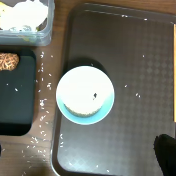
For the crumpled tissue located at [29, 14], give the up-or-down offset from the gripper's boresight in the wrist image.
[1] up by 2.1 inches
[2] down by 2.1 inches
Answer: [1] up by 2.1 inches
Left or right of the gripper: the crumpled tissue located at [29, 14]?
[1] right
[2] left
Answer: [2] left
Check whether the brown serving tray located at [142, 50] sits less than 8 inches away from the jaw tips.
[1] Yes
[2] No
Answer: [2] No
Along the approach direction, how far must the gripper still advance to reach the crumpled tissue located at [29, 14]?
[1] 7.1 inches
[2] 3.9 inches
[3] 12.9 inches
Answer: [3] 12.9 inches
